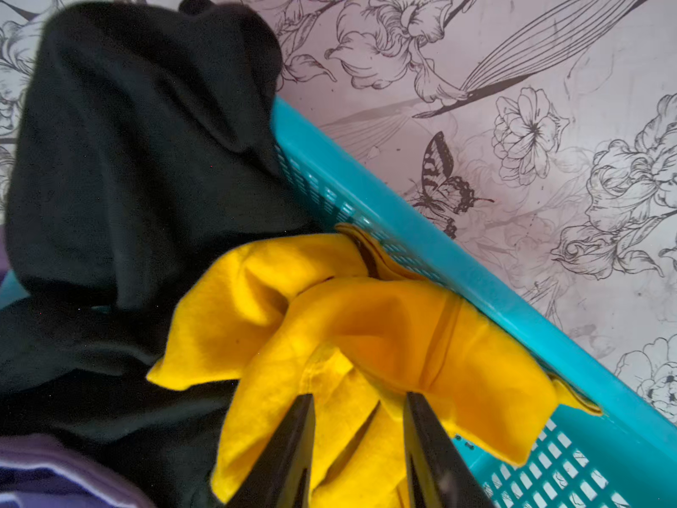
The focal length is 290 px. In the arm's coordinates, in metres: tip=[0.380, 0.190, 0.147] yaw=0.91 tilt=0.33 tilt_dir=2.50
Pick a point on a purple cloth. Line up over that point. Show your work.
Purple cloth: at (23, 471)
Spot straight below the gripper: (362, 291)
Offset right in the picture ≈ -0.147 m
Offset up in the picture ≈ -0.044 m
Picture right, in the arm's axes = (cos(yaw), sin(yaw)) = (cos(0.91), sin(0.91)) = (0.614, 0.790)
Picture up, in the arm's axes = (-sin(yaw), cos(yaw)) = (-0.790, 0.614)
Move = offset right * picture right + offset up * picture up = -0.147 * (0.614, 0.790) + (-0.044) * (-0.790, 0.614) = (-0.055, -0.143) m
New position = tip + move = (0.380, 0.190) + (-0.055, -0.143) = (0.325, 0.047) m
Length of the move = sqrt((-0.055)^2 + (-0.143)^2) = 0.153 m
Lined up before the move (within 0.02 m)? 0.153 >= 0.02, so no
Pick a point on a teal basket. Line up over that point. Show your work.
Teal basket: at (618, 459)
Spot straight below the gripper: (362, 291)
Offset right in the picture ≈ 0.167 m
Offset up in the picture ≈ -0.086 m
Picture right, in the arm's axes = (cos(yaw), sin(yaw)) = (cos(0.91), sin(0.91)) = (0.614, 0.790)
Picture up, in the arm's axes = (-sin(yaw), cos(yaw)) = (-0.790, 0.614)
Move = offset right * picture right + offset up * picture up = 0.167 * (0.614, 0.790) + (-0.086) * (-0.790, 0.614) = (0.170, 0.079) m
New position = tip + move = (0.380, 0.190) + (0.170, 0.079) = (0.550, 0.269) m
Length of the move = sqrt(0.170^2 + 0.079^2) = 0.187 m
Lined up before the move (within 0.02 m)? 0.187 >= 0.02, so no
